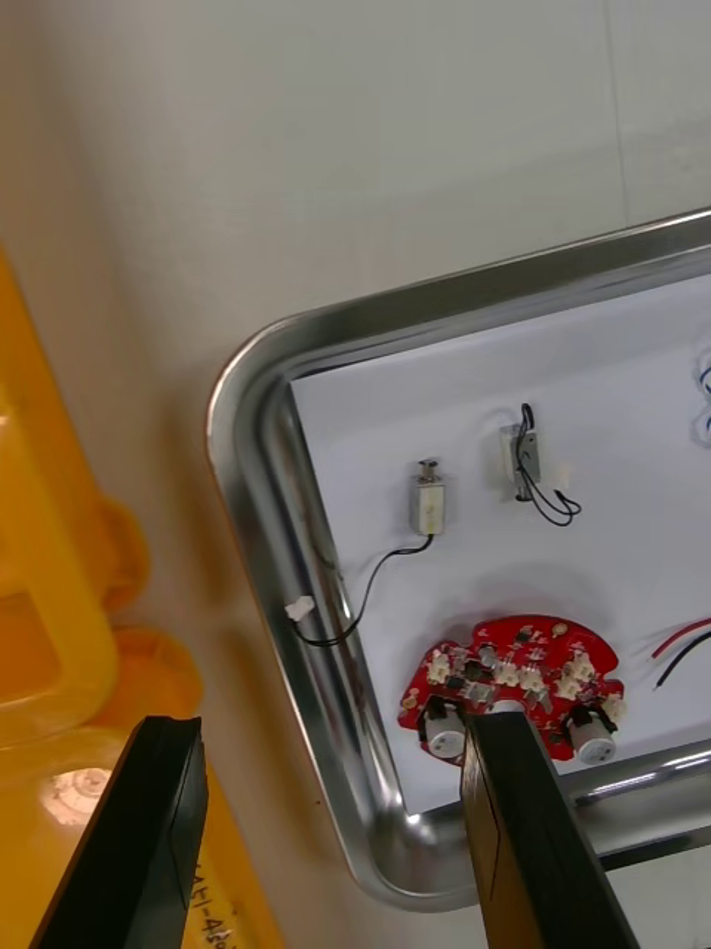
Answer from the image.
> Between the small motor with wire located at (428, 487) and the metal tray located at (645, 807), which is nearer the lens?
small motor with wire
